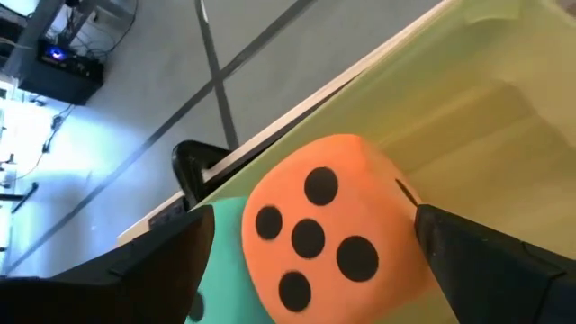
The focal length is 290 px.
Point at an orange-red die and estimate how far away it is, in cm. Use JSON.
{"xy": [337, 262], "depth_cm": 11.4}
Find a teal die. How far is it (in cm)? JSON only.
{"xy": [227, 301], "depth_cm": 14.3}
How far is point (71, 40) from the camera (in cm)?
253.5
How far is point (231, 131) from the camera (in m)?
1.528
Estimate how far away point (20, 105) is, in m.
3.099
